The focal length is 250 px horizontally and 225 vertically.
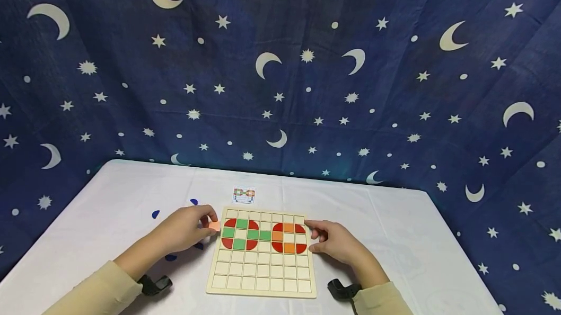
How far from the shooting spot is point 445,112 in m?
0.673

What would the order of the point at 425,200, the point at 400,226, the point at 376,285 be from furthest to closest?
the point at 425,200, the point at 400,226, the point at 376,285

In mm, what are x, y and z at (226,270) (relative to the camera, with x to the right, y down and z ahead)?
(-115, 264, 521)

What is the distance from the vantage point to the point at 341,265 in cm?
57.5

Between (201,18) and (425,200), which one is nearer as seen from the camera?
(201,18)

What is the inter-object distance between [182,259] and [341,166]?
0.536 m

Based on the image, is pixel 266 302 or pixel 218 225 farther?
pixel 218 225

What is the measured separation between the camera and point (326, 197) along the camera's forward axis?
748 millimetres

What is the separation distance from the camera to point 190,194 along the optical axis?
2.191 feet

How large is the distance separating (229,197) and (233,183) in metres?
0.063

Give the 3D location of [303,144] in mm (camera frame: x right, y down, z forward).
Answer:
(68, -46, 747)

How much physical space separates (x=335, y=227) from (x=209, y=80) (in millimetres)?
488

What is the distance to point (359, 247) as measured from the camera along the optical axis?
513mm

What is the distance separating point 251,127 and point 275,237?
1.078 ft

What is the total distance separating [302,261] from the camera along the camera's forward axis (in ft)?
1.851

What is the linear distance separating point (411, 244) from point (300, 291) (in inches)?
13.09

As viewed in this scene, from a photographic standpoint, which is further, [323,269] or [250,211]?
[250,211]

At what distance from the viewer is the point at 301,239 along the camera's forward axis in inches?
23.85

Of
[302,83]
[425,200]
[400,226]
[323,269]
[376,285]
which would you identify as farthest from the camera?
[425,200]

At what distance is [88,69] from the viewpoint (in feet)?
1.774

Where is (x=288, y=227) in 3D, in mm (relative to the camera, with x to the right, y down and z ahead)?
(21, 197, 627)

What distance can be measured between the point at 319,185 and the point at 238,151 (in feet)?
0.928

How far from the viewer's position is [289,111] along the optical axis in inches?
26.52
